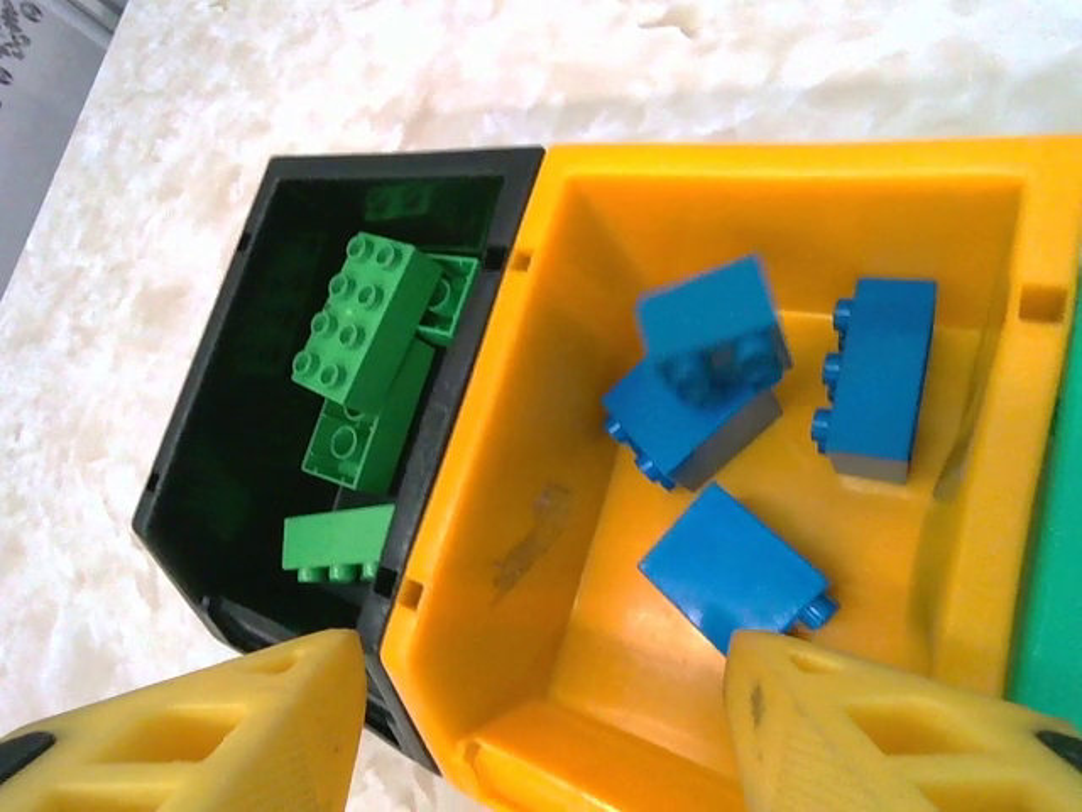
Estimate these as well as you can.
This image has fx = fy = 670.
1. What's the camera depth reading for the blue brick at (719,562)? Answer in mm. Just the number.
173
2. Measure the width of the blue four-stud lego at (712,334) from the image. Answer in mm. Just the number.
32
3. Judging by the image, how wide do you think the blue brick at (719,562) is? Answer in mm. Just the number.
38
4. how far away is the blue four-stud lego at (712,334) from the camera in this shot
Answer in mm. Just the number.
162
